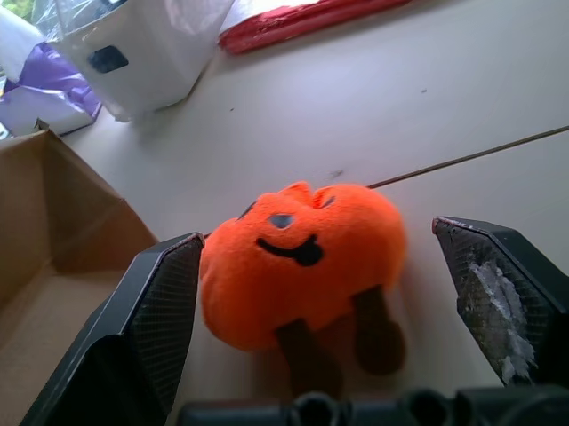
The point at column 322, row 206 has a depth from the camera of 137 millimeters.
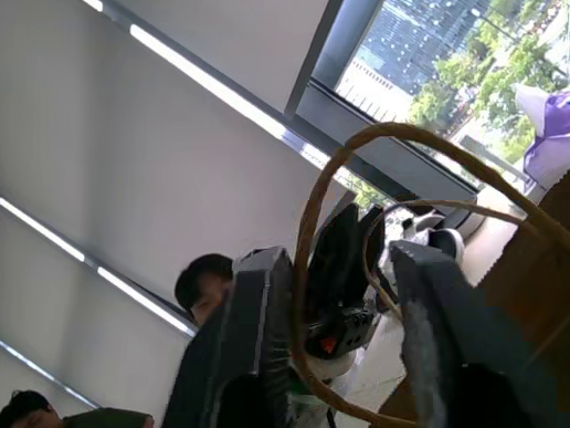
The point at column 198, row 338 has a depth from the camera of 74 millimeters.
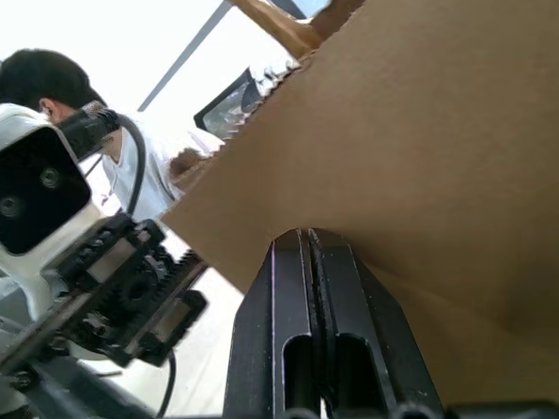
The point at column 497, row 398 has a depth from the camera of 91 millimeters.
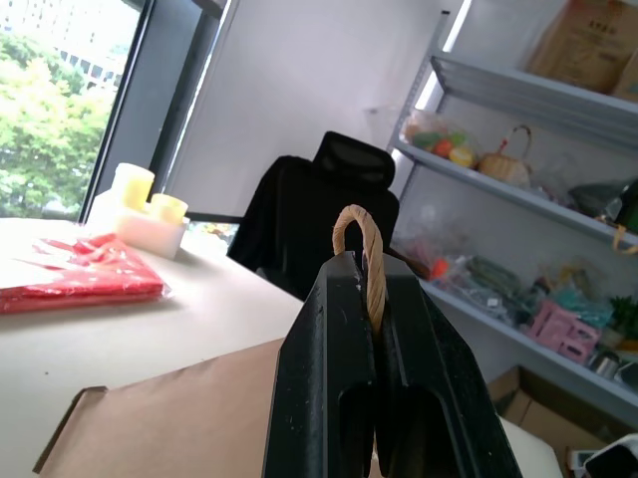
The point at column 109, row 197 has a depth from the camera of 639 millimeters.
